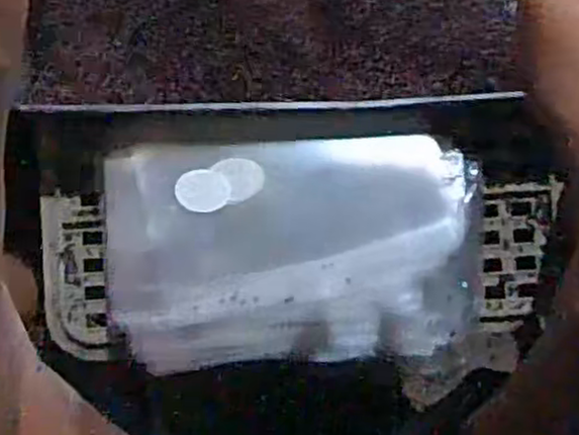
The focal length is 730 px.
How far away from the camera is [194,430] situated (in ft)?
1.574

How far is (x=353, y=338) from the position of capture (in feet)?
1.688

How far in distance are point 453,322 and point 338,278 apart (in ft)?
0.282

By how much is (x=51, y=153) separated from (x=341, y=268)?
241 millimetres

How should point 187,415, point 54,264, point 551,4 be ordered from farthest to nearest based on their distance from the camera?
point 54,264 > point 187,415 > point 551,4

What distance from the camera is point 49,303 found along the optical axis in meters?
0.557

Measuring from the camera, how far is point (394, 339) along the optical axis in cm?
51.3

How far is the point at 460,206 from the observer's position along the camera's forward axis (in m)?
0.515

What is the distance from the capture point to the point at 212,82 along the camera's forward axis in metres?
0.536

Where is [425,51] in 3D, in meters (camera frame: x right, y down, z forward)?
(0.098, -0.120, 0.519)

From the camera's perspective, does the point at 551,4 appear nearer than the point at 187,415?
Yes

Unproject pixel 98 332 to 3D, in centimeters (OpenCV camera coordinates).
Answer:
(-14.5, 8.7, 56.0)

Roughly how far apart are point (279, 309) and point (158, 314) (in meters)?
0.085

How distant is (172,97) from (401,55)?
171mm

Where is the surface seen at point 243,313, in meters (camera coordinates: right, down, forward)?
(-0.033, 0.067, 0.516)

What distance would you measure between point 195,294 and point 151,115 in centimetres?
13.5

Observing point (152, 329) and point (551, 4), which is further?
point (152, 329)

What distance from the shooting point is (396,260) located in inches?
20.52

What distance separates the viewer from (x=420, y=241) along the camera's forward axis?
522mm

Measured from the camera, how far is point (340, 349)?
514 millimetres

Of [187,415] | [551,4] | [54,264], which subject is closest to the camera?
[551,4]

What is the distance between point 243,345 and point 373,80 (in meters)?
0.212
